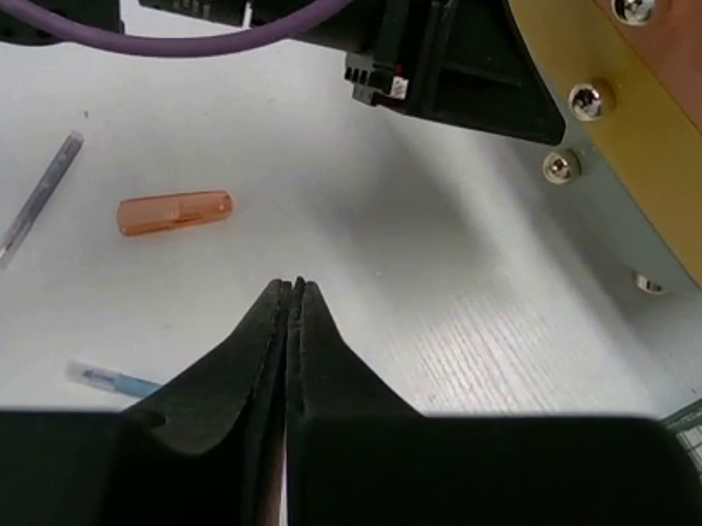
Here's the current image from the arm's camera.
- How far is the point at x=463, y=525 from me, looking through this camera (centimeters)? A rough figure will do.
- 3 cm
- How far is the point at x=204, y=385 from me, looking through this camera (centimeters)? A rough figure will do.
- 9 cm
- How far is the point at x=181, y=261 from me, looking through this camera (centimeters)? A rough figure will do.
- 49 cm
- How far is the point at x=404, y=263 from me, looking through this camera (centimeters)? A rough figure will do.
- 47 cm
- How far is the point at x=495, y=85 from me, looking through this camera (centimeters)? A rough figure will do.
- 31 cm
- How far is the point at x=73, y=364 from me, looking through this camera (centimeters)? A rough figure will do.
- 47 cm
